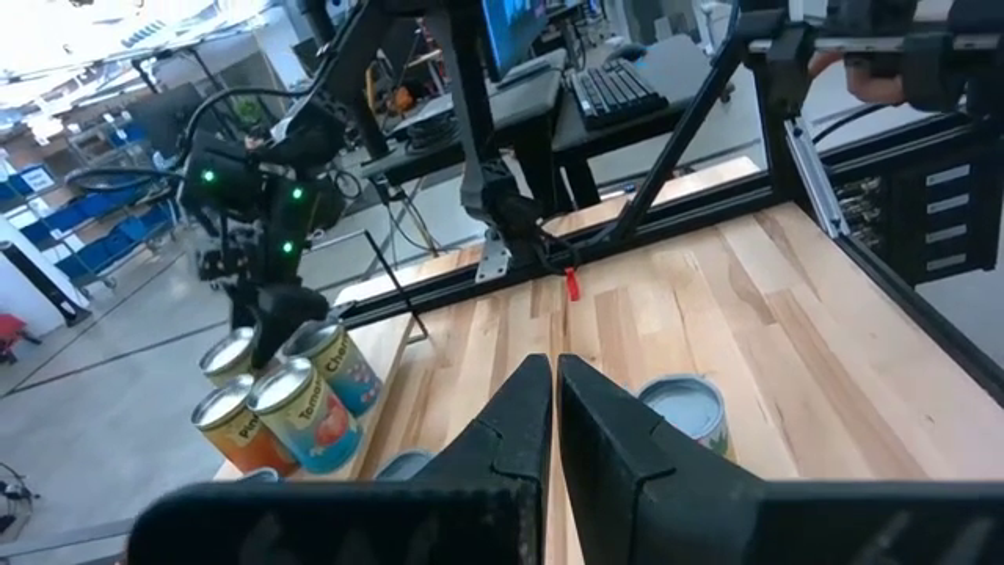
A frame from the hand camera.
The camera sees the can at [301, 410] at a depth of 46 centimetres.
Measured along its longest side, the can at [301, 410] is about 11 centimetres.
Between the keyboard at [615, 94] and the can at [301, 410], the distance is 86 centimetres.
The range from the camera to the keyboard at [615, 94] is 103 centimetres.
